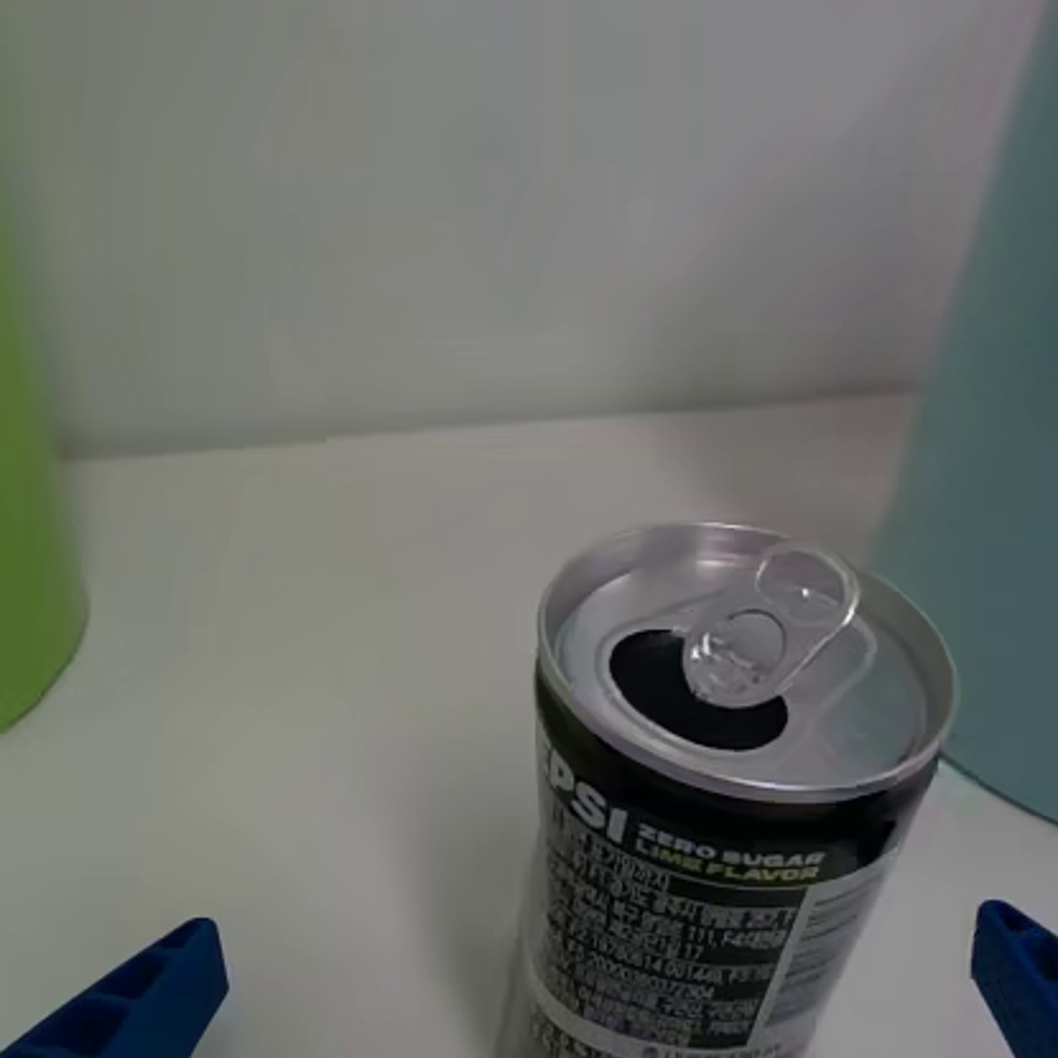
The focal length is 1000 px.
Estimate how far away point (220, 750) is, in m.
0.239
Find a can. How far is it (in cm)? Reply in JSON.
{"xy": [727, 857], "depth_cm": 11.1}
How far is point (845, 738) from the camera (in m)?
0.114
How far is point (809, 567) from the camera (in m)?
0.135
